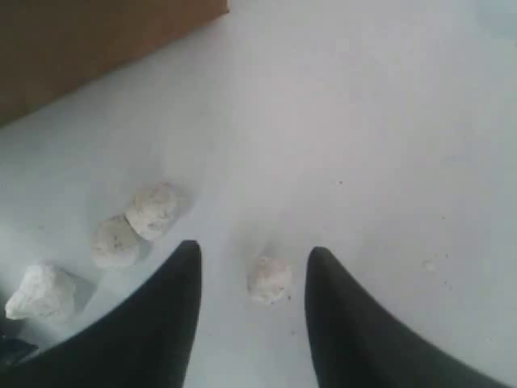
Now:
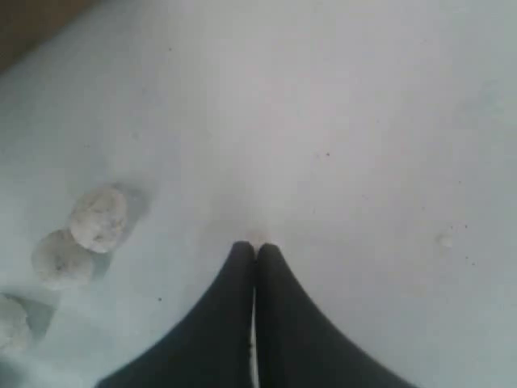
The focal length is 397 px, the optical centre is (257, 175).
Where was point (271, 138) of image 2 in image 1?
[301, 162]
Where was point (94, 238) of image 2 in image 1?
[148, 225]
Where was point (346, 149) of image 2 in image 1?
[361, 179]
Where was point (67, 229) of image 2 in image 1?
[123, 216]
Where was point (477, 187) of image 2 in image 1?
[463, 223]
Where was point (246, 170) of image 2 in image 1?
[278, 186]
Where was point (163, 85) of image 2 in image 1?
[218, 108]
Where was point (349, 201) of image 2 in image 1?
[359, 222]
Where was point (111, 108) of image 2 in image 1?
[173, 121]
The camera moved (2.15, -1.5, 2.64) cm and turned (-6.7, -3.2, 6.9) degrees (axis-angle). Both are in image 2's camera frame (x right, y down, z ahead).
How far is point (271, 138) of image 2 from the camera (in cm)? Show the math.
In image 1: (301, 162)
Lens distortion: small
Corrected for the turn = (301, 162) rotated by (6.7, 3.2, -6.9) degrees = (319, 108)
Disparity in x = 319 - 271 = 48 px
Pixels from centre = 319 - 257 = 62 px
Depth = (focal length · move right - pixels from centre · move ahead) / disparity = (397 · 2.15 - 62 · 2.64) / 48 = (853.55 - 163.68) / 48 = 689.87 / 48 = 14.4 cm
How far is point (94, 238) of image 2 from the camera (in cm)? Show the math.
In image 1: (148, 225)
Lens distortion: small
Corrected for the turn = (148, 225) rotated by (6.7, 3.2, -6.9) degrees = (176, 189)
Disparity in x = 176 - 94 = 82 px
Pixels from centre = 176 - 257 = -81 px
Depth = (focal length · move right - pixels from centre · move ahead) / disparity = (397 · 2.15 - (-81) · 2.64) / 82 = (853.55 - (-213.84)) / 82 = 1067.39 / 82 = 13.0 cm
